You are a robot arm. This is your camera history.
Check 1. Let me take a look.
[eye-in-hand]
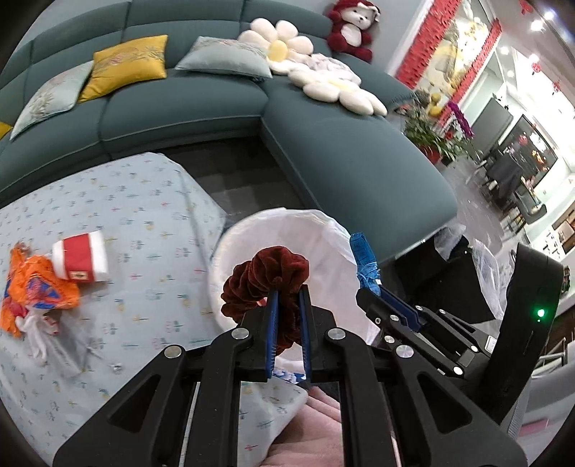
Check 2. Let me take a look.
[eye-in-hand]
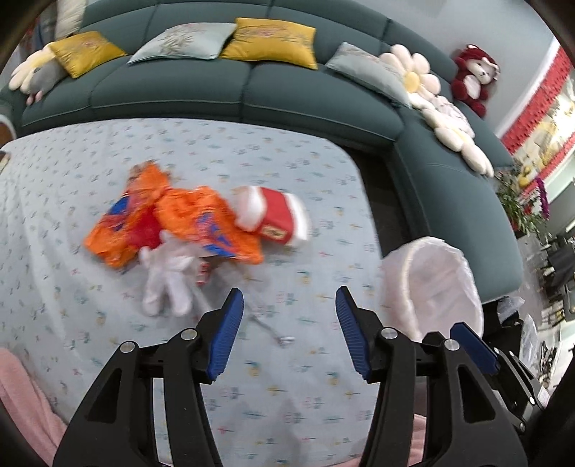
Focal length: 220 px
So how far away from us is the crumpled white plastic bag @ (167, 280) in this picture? ~210 millimetres
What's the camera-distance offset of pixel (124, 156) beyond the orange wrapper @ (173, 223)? ~111 millimetres
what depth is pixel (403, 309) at ~263 millimetres
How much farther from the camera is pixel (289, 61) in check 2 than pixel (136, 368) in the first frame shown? 559 millimetres
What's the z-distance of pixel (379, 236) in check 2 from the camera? ~958 millimetres
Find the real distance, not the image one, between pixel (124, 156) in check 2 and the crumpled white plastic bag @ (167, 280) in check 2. ~274 millimetres
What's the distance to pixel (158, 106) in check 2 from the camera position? ~634 millimetres
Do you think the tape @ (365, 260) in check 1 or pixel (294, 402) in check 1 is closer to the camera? The tape @ (365, 260) in check 1
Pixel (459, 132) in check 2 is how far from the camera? ~839 millimetres
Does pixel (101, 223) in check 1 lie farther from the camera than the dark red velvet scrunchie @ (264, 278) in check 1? Yes
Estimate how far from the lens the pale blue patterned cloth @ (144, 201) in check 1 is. ~323 millimetres
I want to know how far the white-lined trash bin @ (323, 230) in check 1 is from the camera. ~374 millimetres
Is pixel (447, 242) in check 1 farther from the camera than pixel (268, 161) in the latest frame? Yes
